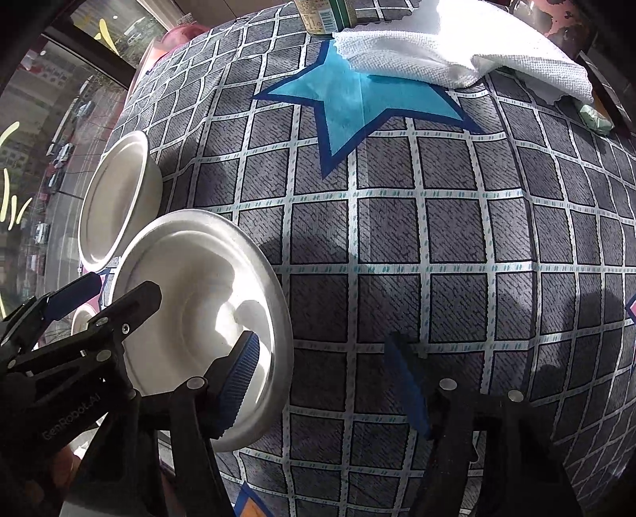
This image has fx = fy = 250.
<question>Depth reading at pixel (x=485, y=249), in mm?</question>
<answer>~102 millimetres.</answer>
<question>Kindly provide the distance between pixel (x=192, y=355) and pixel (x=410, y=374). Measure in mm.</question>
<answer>~125 millimetres.</answer>
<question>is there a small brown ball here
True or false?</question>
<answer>False.</answer>
